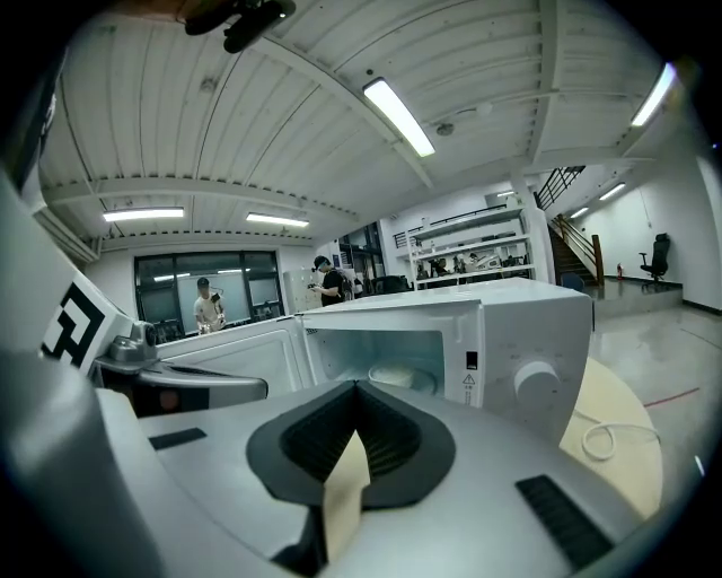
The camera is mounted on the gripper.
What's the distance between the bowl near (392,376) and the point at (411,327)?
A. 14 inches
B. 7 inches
B
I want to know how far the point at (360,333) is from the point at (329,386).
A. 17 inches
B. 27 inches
A
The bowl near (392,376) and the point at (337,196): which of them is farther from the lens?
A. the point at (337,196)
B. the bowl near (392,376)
A
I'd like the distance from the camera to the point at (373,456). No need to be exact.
3 inches.
